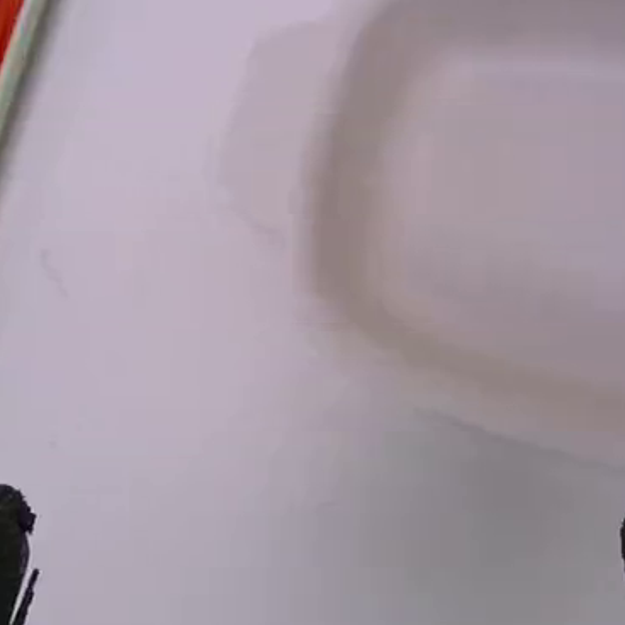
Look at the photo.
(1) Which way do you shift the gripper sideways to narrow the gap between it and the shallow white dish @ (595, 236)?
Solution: Right
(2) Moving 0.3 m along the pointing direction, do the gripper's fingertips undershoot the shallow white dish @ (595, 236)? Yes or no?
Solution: No
